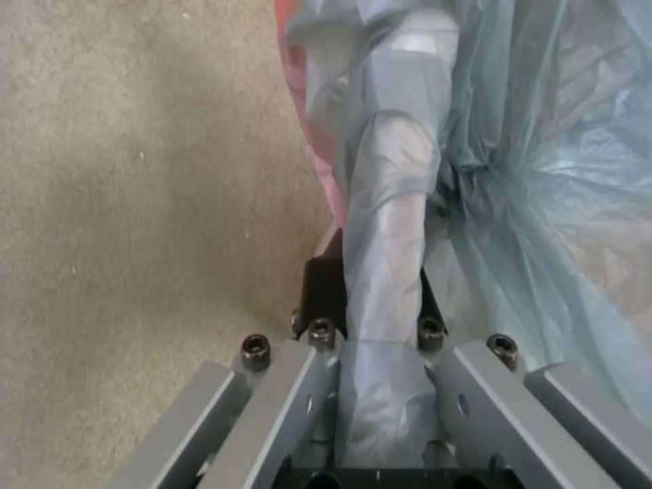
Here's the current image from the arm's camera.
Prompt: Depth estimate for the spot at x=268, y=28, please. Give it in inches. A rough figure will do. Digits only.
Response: 14

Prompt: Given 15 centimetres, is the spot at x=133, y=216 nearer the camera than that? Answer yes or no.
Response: no

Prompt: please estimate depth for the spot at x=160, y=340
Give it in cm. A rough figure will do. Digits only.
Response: 28

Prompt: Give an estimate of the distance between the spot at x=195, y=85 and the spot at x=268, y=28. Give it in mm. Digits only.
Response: 90

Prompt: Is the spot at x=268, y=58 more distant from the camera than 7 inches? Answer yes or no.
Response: yes

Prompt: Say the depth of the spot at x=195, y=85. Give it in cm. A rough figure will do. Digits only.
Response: 32

